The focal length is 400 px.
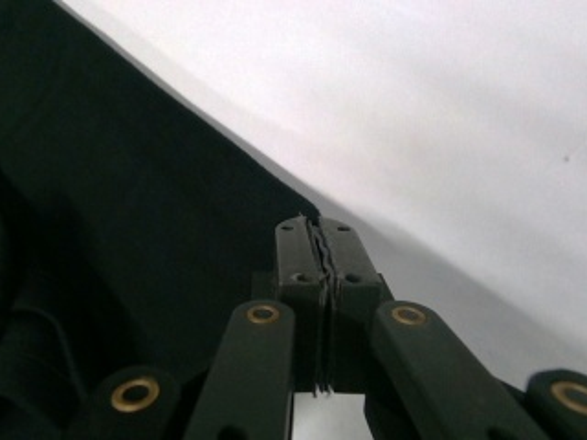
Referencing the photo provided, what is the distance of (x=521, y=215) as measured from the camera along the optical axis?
4.56 inches

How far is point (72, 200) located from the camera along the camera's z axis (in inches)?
6.36

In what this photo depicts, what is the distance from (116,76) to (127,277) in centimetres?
10.0

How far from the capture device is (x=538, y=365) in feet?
0.337

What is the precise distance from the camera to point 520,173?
120mm

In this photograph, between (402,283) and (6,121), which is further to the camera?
(6,121)

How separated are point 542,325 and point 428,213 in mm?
41

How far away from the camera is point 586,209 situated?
0.366 feet

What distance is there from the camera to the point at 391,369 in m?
0.063

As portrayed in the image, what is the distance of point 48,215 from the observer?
6.43 inches

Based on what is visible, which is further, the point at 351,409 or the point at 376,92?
the point at 376,92

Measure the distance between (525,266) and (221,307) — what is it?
83mm

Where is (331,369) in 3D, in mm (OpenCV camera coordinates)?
(7, 30, 80)

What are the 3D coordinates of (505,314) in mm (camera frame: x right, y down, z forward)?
(56, 25, 109)

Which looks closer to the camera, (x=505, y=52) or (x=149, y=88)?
(x=505, y=52)

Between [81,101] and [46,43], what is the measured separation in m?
0.060

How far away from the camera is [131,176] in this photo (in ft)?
0.512
